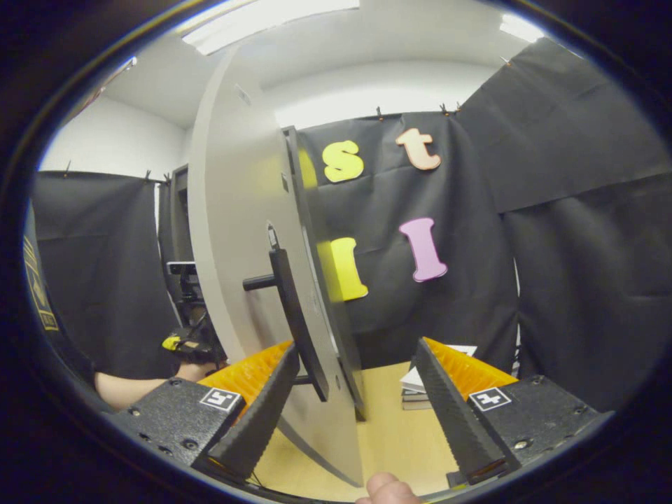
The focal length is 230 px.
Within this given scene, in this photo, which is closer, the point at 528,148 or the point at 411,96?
the point at 528,148

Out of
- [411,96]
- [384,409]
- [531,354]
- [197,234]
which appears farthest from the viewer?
[411,96]

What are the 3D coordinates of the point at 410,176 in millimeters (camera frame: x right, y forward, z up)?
(353, 997, 417)

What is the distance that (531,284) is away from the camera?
2.403ft

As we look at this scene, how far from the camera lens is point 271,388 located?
0.09 meters

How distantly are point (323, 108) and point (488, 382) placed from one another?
60.46 inches

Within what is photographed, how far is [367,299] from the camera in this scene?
0.91 meters

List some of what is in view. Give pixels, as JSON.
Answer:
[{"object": "sleeve", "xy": [39, 294]}]

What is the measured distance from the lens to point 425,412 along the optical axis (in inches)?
17.48

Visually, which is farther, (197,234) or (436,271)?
(436,271)

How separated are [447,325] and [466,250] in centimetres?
39.2

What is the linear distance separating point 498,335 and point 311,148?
145.1 centimetres

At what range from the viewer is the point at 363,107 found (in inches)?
43.76

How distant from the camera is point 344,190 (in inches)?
40.28

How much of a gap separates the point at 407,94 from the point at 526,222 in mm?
1162

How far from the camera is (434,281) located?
89.1 cm

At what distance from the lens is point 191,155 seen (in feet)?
0.46

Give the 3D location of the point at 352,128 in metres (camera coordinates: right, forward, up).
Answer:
(0.075, 1.090, 0.786)
